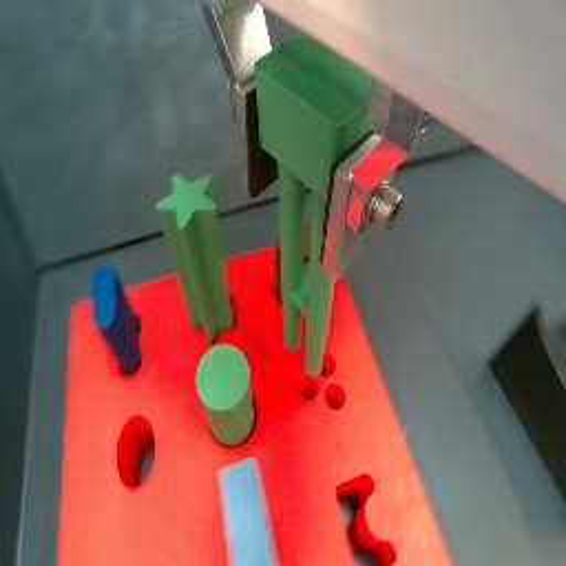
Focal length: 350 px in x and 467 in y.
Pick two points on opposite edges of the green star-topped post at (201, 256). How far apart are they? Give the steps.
Real span ≈ 3.2 cm
Edges: (176, 261), (222, 253)
Span in pixels = √((222 − 176)² + (261 − 253)²) = 47 px
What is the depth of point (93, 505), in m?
0.223
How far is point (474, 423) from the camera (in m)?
0.297
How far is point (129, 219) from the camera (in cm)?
38.0
